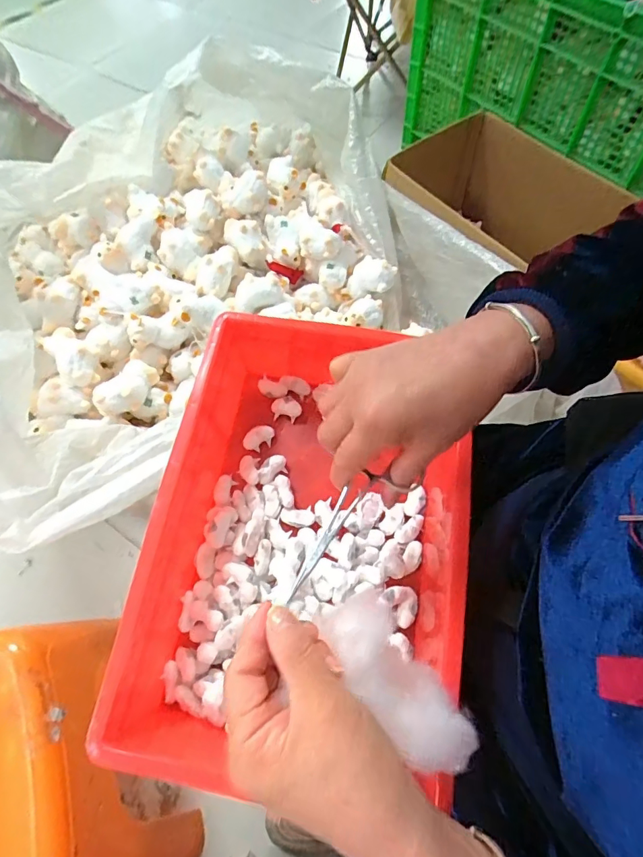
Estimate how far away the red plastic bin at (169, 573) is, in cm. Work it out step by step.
Edges: (234, 313), (234, 799)
True size ≈ 42.5 cm
Apparent size = 799 - 313 = 486 px
Focal length ≈ 440 px
Depth = focal length × true size / apparent size = 440 × 42.5 / 486 = 38.5 cm
